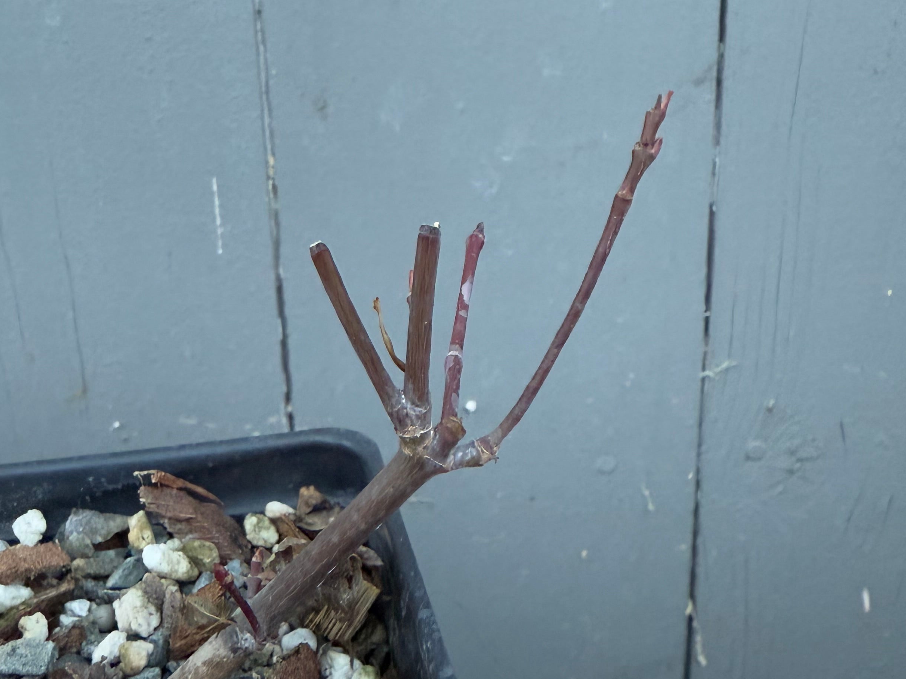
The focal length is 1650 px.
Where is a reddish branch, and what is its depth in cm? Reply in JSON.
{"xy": [410, 428], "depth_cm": 26.3}
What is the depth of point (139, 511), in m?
0.36
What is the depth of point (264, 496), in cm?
36.7
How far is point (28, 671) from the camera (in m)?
0.32
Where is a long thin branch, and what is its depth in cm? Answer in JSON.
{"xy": [585, 291], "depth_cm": 25.0}
